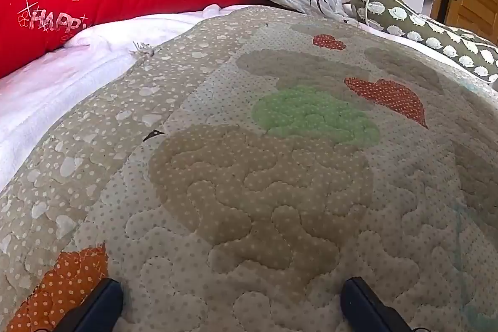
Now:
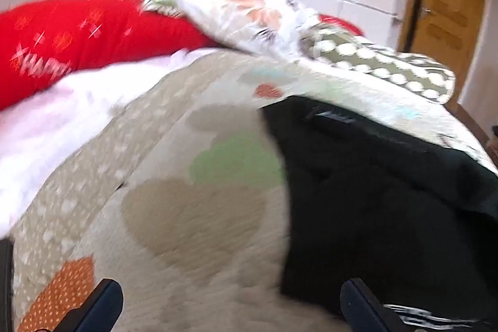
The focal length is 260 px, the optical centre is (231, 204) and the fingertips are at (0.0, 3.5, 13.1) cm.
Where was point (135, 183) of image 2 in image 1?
[172, 130]
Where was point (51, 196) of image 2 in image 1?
[48, 154]
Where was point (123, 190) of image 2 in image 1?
[154, 140]
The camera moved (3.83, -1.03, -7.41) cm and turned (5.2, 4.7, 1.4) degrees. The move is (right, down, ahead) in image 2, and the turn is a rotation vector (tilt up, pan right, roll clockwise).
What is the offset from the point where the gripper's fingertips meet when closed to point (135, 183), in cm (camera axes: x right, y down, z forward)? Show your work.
Same point in image 1: (172, 130)
Lens distortion: small
With the camera's turn undone = (172, 130) rotated by (-5.2, -4.7, -1.4) degrees = (149, 155)
Disparity in y = 155 − 183 = -28 px
Pixels from centre = 155 − 204 = -49 px
Depth = (focal length × move down − pixels from centre × move ahead) / disparity = (260 × (-1.03) − (-49) × (-7.41)) / (-28) = (-267.8 − 363.09) / (-28) = -630.89 / (-28) = 22.5 cm
Right of the camera ≈ -8.8 cm
Down from the camera ≈ -1.9 cm
From the fingertips = (right, down, depth) − fingertips = (-8.8, -1.9, 22.5) − (0.0, 3.5, 13.1) = (-8.8, -5.4, 9.4) cm
If I closed now, would that point be between the fingertips? no
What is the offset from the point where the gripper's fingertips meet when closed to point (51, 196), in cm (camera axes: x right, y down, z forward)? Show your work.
Same point in image 1: (48, 154)
Lens distortion: too large to triangulate
Depth by eye ≈ 20.9 cm
Right of the camera ≈ -17.6 cm
Down from the camera ≈ -0.8 cm
From the fingertips = (right, down, depth) − fingertips = (-17.6, -0.8, 20.9) − (0.0, 3.5, 13.1) = (-17.6, -4.3, 7.8) cm
If I closed now, would that point be between the fingertips? no
